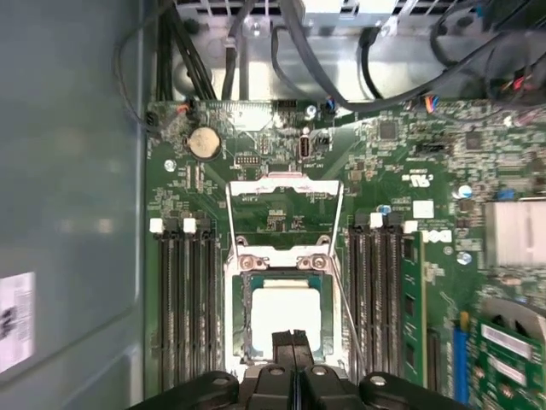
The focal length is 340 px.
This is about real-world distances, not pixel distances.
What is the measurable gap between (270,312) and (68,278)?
0.381 feet

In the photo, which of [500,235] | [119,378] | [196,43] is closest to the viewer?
[119,378]

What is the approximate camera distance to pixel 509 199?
0.730 ft

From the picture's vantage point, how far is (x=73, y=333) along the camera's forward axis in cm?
14.5

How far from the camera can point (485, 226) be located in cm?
22.3

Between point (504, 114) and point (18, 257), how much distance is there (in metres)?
0.282

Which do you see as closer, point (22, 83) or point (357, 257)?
point (22, 83)

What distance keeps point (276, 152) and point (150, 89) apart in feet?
0.326

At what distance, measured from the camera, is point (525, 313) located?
167mm

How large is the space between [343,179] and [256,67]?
10.3 cm

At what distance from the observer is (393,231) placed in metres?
0.215

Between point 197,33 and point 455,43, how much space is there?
19.0 centimetres

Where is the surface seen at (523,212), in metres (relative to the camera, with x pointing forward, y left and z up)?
(0.218, -0.164, -0.002)

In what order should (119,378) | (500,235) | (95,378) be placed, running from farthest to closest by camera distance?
(500,235)
(119,378)
(95,378)

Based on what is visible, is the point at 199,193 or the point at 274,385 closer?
the point at 274,385

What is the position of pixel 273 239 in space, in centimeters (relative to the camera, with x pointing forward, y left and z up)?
(22.3, -0.1, -2.0)

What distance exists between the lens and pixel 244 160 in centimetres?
22.6

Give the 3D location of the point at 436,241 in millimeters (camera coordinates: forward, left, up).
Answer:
(224, -110, -22)

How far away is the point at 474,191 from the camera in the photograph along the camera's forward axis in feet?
0.741

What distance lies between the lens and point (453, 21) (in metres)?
0.242

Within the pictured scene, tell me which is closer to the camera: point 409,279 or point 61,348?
point 61,348

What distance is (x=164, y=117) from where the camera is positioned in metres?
0.227

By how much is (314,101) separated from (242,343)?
0.167 m
